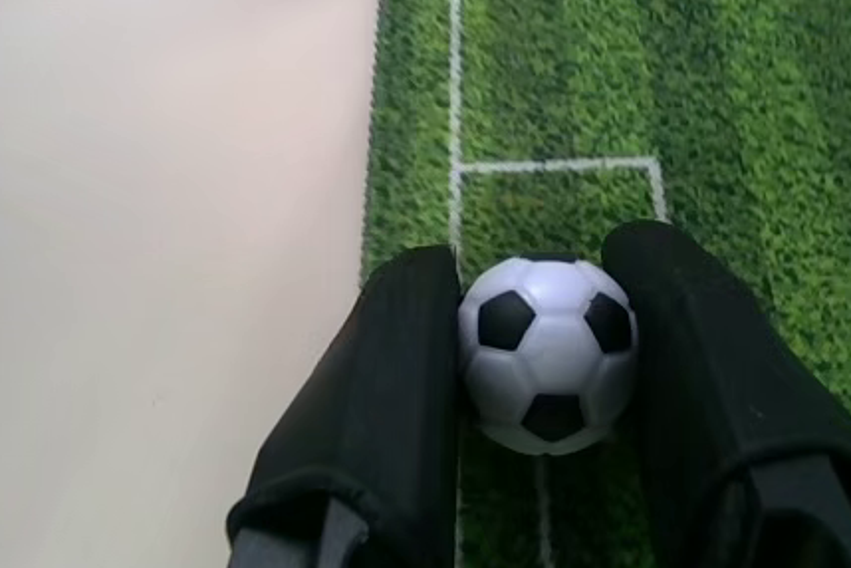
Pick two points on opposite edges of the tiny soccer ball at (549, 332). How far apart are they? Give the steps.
Actual size ≈ 2.0 cm
Edge pixels: (549, 259), (549, 453)
Apparent size = 453 - 259 = 194 px
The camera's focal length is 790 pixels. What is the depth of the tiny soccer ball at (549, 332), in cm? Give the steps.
Depth = focal length · actual size / apparent size = 790 · 2.0 / 194 = 8.1 cm
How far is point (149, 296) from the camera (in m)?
0.111
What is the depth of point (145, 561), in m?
0.094
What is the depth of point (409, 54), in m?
0.125
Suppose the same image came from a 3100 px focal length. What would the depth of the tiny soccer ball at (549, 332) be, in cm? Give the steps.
Depth = focal length · actual size / apparent size = 3100 · 2.0 / 194 = 32.0 cm
